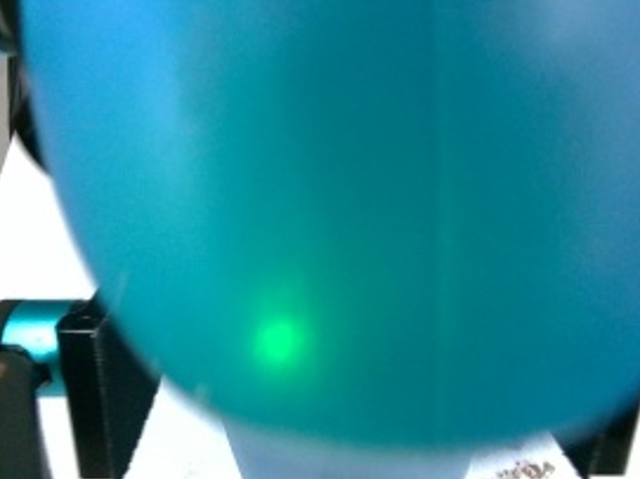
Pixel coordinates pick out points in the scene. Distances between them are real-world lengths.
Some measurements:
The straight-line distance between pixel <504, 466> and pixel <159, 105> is 0.200 meters.
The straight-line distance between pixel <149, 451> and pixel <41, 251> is 0.121 meters.
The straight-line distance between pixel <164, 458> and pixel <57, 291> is 0.099 meters.
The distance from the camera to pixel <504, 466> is 0.200 meters.
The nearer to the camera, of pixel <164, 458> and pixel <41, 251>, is pixel <164, 458>.
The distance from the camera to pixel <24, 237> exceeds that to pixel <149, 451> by 0.058 meters.
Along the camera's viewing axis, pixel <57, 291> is 0.238 meters out.
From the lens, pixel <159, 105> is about 0.048 meters away.
